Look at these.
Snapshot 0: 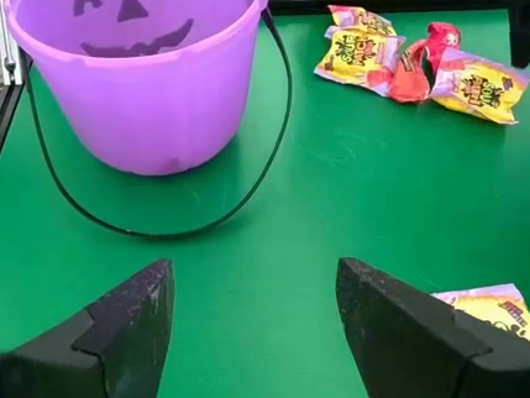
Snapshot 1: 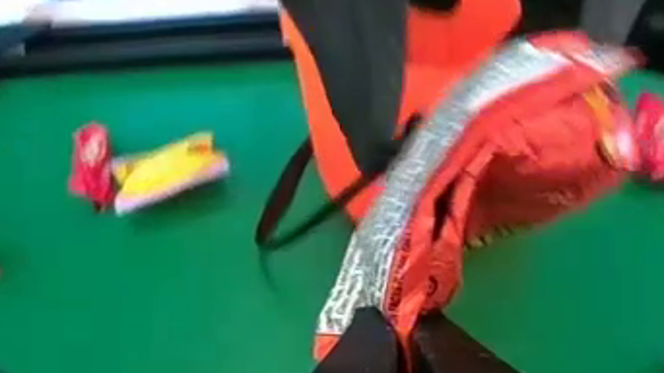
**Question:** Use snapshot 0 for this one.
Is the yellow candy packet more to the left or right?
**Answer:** right

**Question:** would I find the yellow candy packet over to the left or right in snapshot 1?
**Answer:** left

